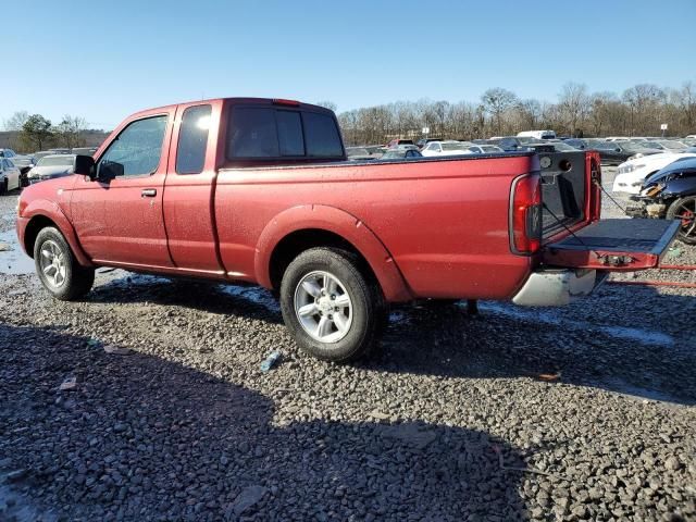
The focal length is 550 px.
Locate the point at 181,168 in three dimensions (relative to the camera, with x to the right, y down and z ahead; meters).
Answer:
(-1.49, -0.83, 4.90)

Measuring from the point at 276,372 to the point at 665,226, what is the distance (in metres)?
3.27

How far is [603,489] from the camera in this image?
2607 mm

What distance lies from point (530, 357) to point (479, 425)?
1265mm

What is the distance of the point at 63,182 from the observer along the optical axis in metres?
5.98

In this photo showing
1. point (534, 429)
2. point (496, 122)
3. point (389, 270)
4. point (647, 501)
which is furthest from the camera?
point (496, 122)

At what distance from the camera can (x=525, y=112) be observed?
2980 inches

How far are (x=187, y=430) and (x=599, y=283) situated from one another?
2.80 m

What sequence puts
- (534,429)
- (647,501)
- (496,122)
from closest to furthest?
(647,501) < (534,429) < (496,122)

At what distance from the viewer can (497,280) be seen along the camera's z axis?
11.3ft

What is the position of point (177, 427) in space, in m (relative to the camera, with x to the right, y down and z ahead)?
(-1.03, 1.01, 3.32)

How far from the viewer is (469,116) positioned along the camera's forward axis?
7581 cm

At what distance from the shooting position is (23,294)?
6.63m

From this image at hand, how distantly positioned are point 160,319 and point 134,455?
8.72 ft

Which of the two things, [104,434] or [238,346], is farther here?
[238,346]

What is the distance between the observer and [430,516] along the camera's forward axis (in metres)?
2.49

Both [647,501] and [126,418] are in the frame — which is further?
[126,418]

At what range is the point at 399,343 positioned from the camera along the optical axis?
4684 millimetres

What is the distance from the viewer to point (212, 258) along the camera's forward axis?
4.75 metres

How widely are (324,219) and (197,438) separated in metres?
1.70

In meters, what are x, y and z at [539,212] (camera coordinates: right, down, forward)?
(1.17, -0.29, 3.34)

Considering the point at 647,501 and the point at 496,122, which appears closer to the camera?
the point at 647,501

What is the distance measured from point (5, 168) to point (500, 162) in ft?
87.1
